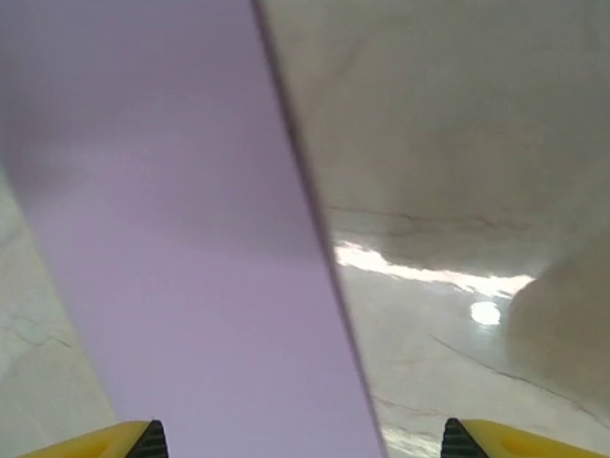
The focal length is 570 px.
<question>distance camera point <342, 303></question>
<answer>12 centimeters.</answer>
<question>Which object, the paper at pixel <165, 206> or point <431, 306>, has more distance to the camera?</question>
<answer>The paper at pixel <165, 206>.</answer>
<question>Point <445, 170> — depth?</question>
<answer>10 centimeters.</answer>
<question>Am I right that point <132, 96> is closer to the camera than point <515, 256>, or not? Answer yes or no.</question>
<answer>No.</answer>
<question>Tell me how much more distant point <158, 198> is than point <547, 114>.</question>
<answer>5 centimeters.</answer>
